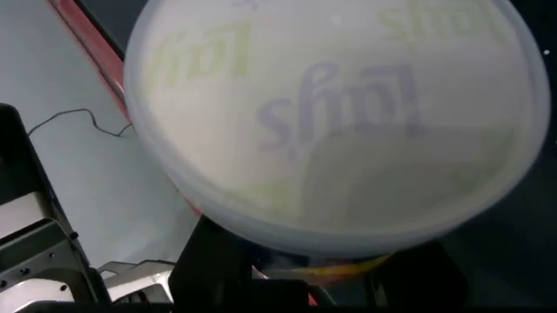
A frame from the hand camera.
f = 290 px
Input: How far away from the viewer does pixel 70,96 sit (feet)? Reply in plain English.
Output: Its depth is about 4.8 feet.
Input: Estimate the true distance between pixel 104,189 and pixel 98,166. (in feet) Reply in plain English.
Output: Close to 0.4 feet.
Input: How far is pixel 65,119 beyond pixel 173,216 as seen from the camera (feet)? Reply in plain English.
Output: Close to 0.7 feet.
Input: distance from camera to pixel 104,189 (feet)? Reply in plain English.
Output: 4.1 feet or so.
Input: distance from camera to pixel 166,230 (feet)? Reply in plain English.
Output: Roughly 3.8 feet.
